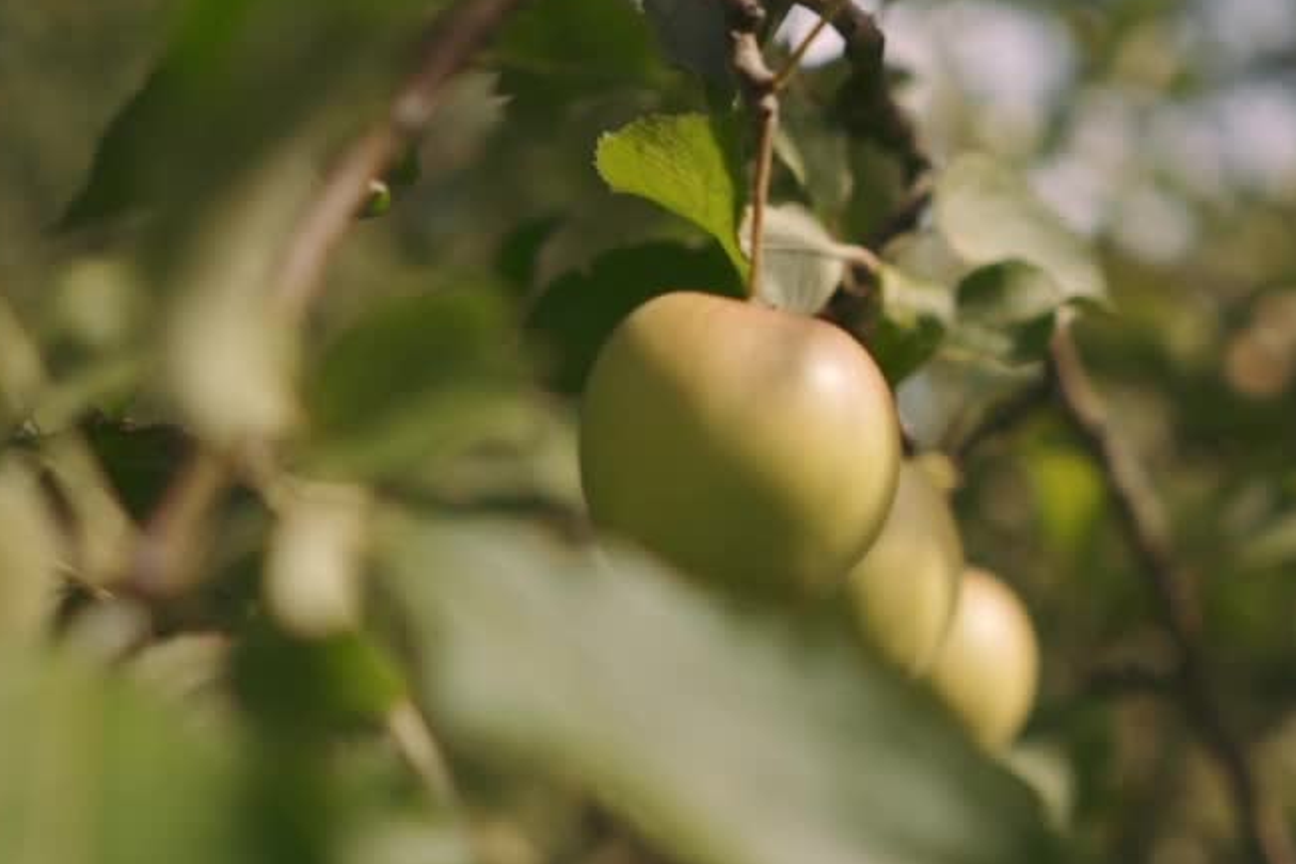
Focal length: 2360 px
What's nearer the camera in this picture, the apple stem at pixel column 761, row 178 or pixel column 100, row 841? I'd say pixel column 100, row 841.
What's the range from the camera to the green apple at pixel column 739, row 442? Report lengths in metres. It's 0.403 m away.
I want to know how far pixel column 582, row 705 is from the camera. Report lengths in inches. Around 10.5 in.
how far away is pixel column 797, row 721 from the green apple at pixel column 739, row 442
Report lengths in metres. Around 0.140 m.
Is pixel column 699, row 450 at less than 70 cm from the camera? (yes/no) Yes.
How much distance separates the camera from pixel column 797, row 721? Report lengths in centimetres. Roughly 27.0 cm.
